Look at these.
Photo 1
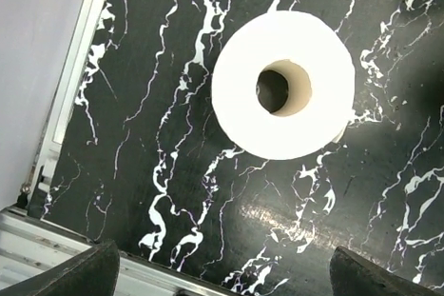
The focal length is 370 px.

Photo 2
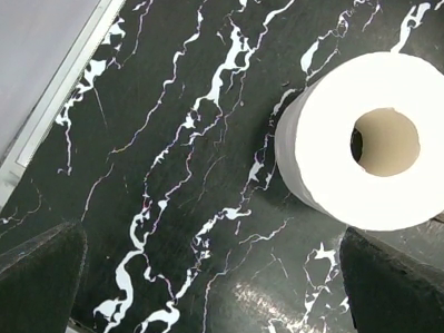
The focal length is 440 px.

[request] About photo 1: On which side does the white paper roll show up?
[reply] right
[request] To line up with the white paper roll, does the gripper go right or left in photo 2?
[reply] right
